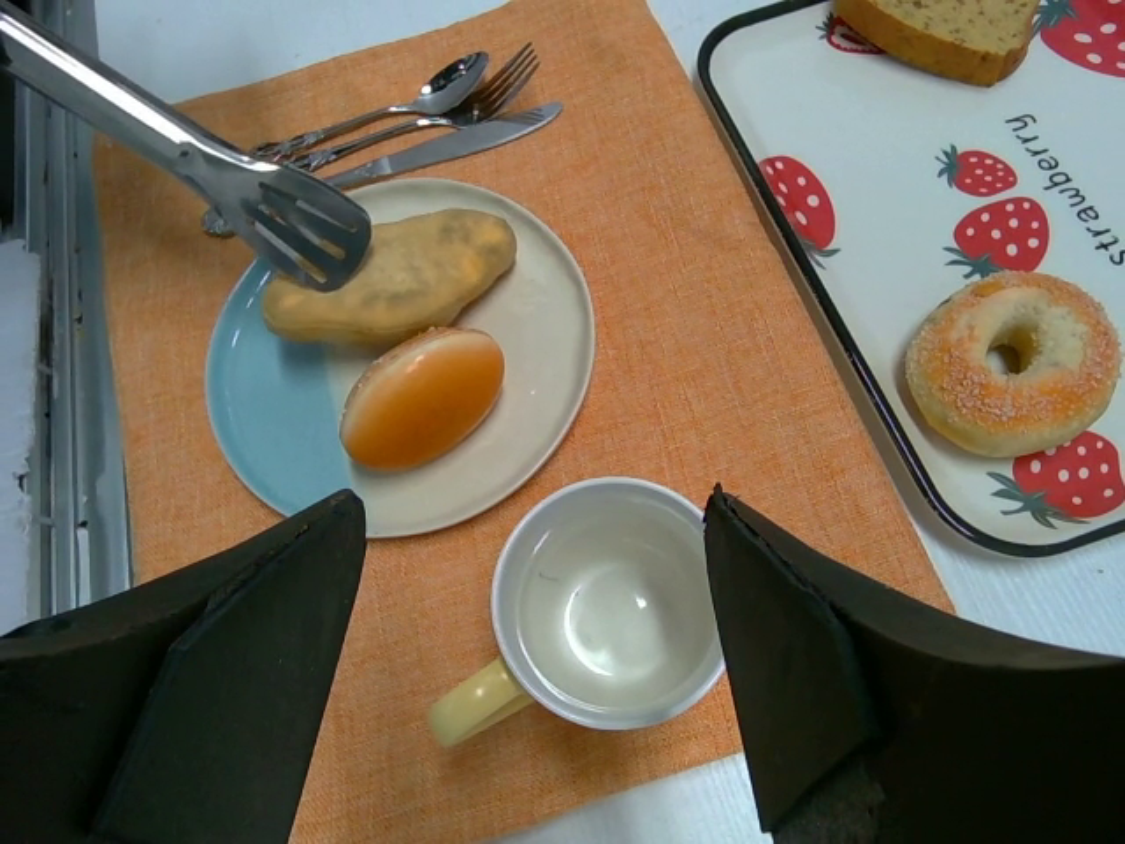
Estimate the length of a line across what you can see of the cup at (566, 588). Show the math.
Actual size ~ 7.4 cm
Endpoints: (557, 493), (579, 724)
Apparent size = sqrt((579 - 557)**2 + (724 - 493)**2) = 232 px
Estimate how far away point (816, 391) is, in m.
0.337
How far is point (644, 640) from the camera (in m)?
0.306
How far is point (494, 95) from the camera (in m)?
0.423
